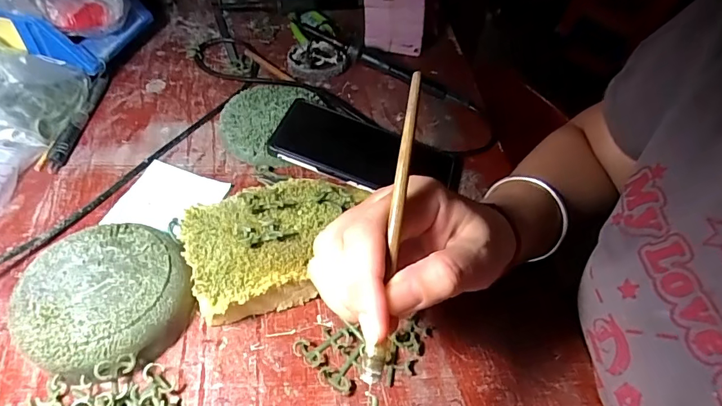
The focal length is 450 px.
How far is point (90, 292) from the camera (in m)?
0.28
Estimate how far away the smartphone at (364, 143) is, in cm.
41.3
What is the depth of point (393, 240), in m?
0.20
